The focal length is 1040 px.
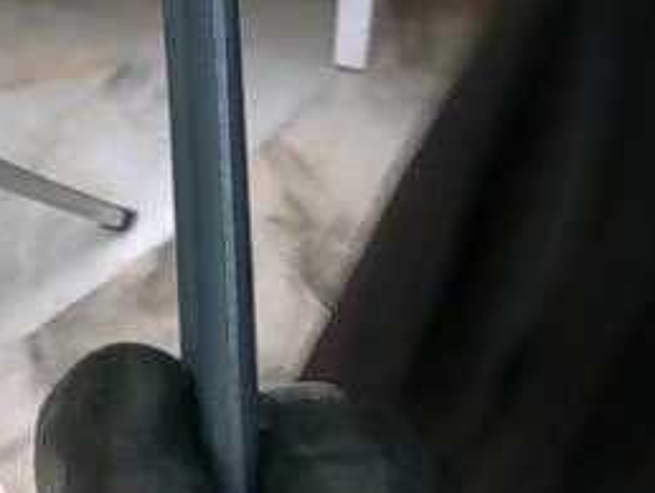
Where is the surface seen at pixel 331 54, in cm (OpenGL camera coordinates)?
(-0.1, 21.2, -119.7)

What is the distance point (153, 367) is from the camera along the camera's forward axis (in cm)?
8.5

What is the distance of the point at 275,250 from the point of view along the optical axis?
1000mm

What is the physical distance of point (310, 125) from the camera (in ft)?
3.666

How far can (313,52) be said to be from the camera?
1.200m

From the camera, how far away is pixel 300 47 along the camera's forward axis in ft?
3.948

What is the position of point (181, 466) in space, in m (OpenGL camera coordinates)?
(-0.011, -0.016, -0.073)

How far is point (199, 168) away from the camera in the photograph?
0.086 meters

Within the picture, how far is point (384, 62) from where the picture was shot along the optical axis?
46.83 inches

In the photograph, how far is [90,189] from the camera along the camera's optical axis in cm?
104.3

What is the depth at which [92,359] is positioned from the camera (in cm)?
8.7
